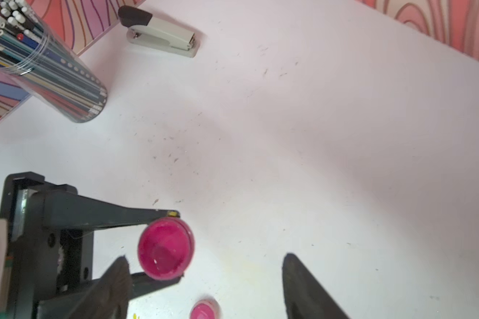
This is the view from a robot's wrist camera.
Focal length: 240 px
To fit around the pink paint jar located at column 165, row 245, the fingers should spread 1.2 inches.
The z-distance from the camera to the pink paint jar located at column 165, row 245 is 5.3 inches.
